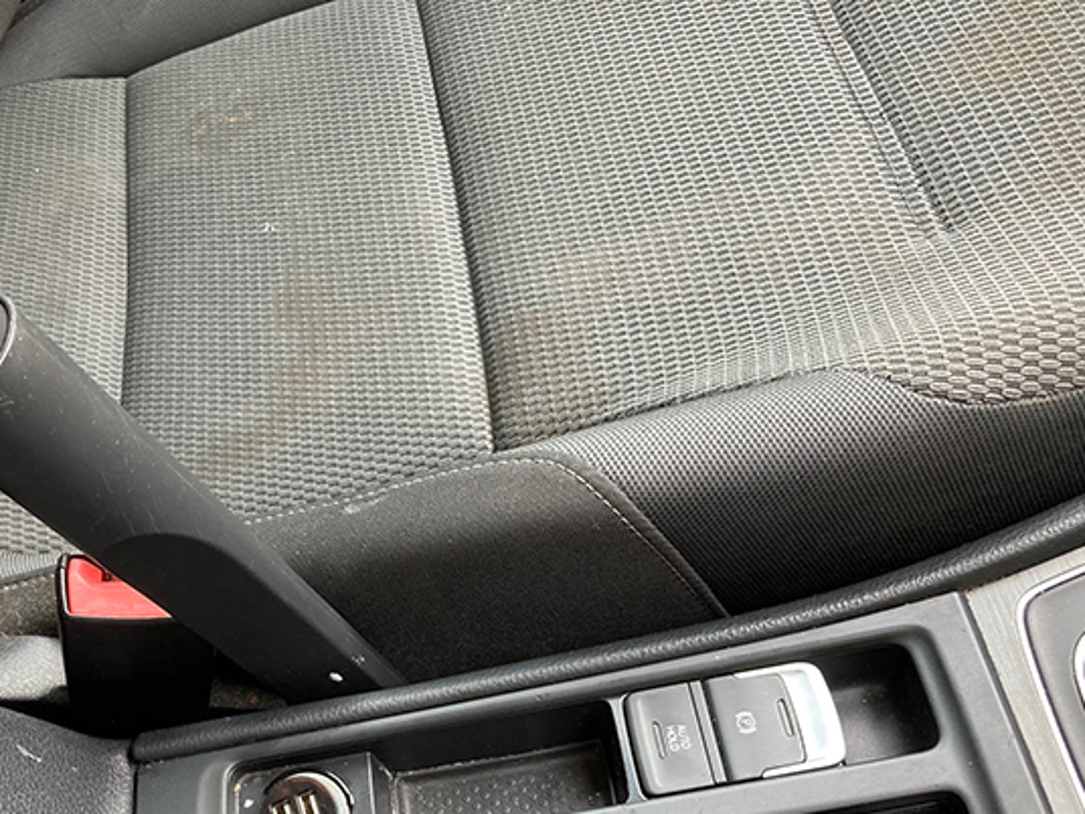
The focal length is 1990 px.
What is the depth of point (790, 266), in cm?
59.9
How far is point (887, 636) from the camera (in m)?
0.572
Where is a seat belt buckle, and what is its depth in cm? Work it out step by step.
Location: (126, 655)
Opposite edges: (59, 559), (181, 723)
Size in the image = sqrt((181 - 59)^2 + (723 - 559)^2) = 204 px
True size: about 6.0 cm
Depth = focal length * true size / size in the image = 1990 * 6.0 / 204 = 58.5 cm
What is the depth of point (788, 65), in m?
0.646
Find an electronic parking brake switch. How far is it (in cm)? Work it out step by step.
Location: (739, 729)
Opposite edges: (632, 744), (837, 713)
Size in the image = sqrt((837 - 632)^2 + (744 - 713)^2) = 207 px
True size: about 5.8 cm
Depth = focal length * true size / size in the image = 1990 * 5.8 / 207 = 55.8 cm
